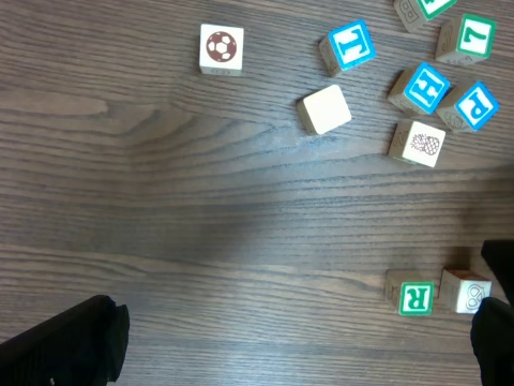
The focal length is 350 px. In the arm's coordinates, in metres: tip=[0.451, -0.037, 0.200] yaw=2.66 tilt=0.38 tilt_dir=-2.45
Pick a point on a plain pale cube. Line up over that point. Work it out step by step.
Plain pale cube: pixel (322, 107)
Where the gripper would land: (248, 208)
Error right in the picture ≈ 0.054 m
Error up in the picture ≈ 0.080 m
Picture right, in the arm's axes = (cos(yaw), sin(yaw)) = (cos(2.66), sin(2.66)) = (-0.886, 0.463)
Picture up, in the arm's axes = (-sin(yaw), cos(yaw)) = (-0.463, -0.886)
Move = error right * picture right + error up * picture up = 0.054 * (-0.886, 0.463) + 0.080 * (-0.463, -0.886) = (-0.085, -0.046) m
New position = tip + move = (0.451, -0.037) + (-0.085, -0.046) = (0.366, -0.083) m
Distance to move = sqrt((-0.085)^2 + (-0.046)^2) = 0.097 m
Lined up to begin with (within 0.02 m)? 0.097 >= 0.02, so no
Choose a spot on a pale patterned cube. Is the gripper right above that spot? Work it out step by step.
Pale patterned cube: pixel (220, 38)
Where the gripper would land: (248, 208)
Error right in the picture ≈ -0.022 m
Error up in the picture ≈ 0.128 m
Picture right, in the arm's axes = (cos(yaw), sin(yaw)) = (cos(2.66), sin(2.66)) = (-0.886, 0.463)
Picture up, in the arm's axes = (-sin(yaw), cos(yaw)) = (-0.463, -0.886)
Move = error right * picture right + error up * picture up = -0.022 * (-0.886, 0.463) + 0.128 * (-0.463, -0.886) = (-0.040, -0.124) m
New position = tip + move = (0.451, -0.037) + (-0.040, -0.124) = (0.411, -0.161) m
Distance to move = sqrt((-0.040)^2 + (-0.124)^2) = 0.130 m
Lined up (within 0.02 m)? 0.130 >= 0.02, so no
